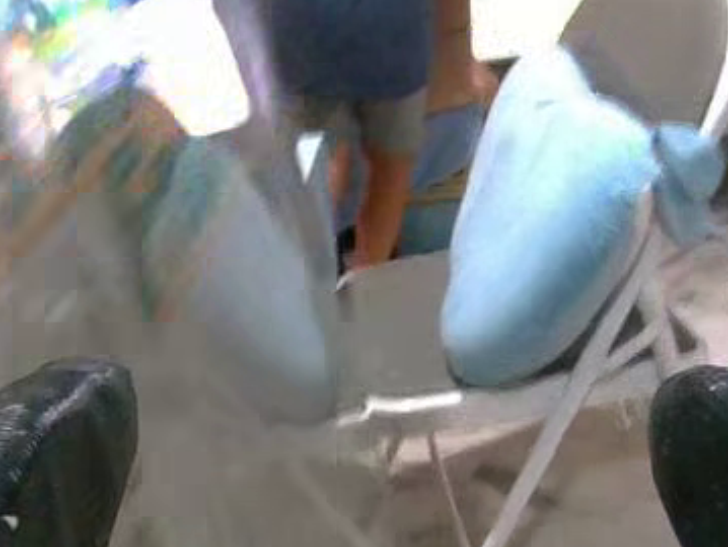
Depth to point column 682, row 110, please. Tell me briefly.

In this image, the depth of point column 682, row 110 is roughly 76.9 cm.

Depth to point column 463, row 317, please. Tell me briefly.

In this image, the depth of point column 463, row 317 is roughly 82.7 cm.

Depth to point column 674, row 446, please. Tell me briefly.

In this image, the depth of point column 674, row 446 is roughly 9.5 cm.

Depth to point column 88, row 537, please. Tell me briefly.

In this image, the depth of point column 88, row 537 is roughly 8.3 cm.

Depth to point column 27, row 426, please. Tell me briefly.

In this image, the depth of point column 27, row 426 is roughly 7.4 cm.

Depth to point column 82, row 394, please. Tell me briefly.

In this image, the depth of point column 82, row 394 is roughly 8.5 cm.

